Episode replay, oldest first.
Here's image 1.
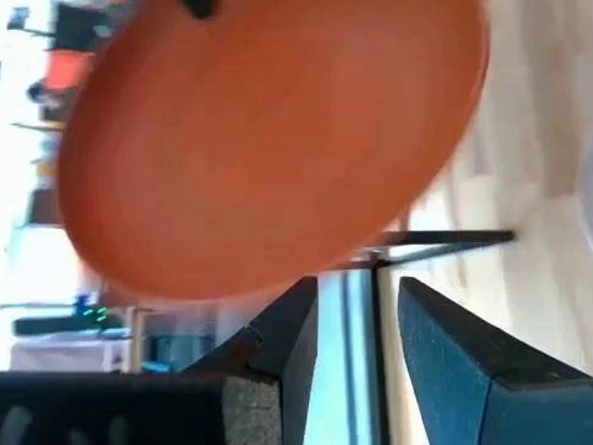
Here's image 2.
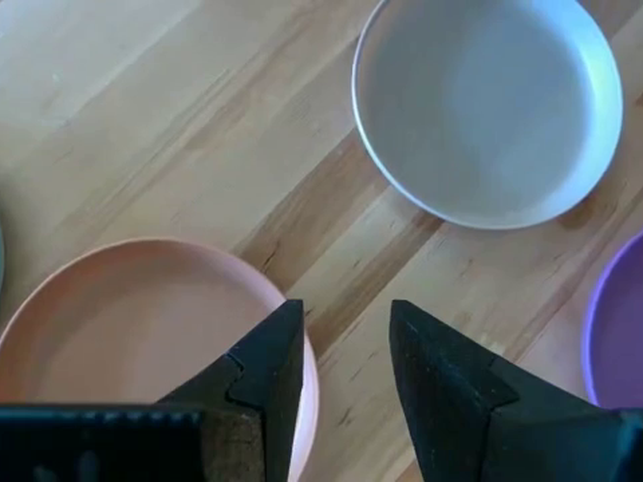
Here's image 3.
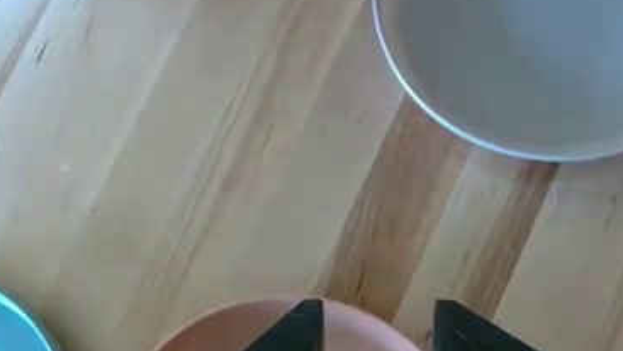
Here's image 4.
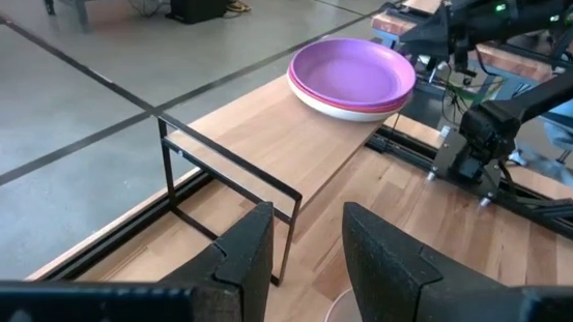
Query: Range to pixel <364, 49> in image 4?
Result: ~23.7 inches
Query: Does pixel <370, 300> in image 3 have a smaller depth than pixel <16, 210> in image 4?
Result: yes
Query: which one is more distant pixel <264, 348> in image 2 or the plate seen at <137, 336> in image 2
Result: the plate seen at <137, 336> in image 2
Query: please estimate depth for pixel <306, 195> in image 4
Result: ~15.1 inches
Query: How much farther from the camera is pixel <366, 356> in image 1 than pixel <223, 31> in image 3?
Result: 7.7 inches
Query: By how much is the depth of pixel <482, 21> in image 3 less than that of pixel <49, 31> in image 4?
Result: 103.7 inches
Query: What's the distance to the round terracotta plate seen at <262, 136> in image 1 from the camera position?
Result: ~6.9 inches
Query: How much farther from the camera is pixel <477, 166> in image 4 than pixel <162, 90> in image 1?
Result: 16.3 inches
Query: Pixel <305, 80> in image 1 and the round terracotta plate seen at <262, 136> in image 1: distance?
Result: ~1.2 inches
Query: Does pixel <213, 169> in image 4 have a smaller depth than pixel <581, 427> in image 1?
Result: no
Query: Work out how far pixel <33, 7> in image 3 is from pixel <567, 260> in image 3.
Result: ~13.5 inches
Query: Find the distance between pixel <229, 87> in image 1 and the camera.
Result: ~7.8 inches
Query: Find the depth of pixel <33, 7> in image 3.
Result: ~13.9 inches
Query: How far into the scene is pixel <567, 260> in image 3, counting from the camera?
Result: ~10.5 inches
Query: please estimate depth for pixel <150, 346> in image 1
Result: ~132.6 inches
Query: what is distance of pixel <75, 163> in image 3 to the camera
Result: ~12.7 inches
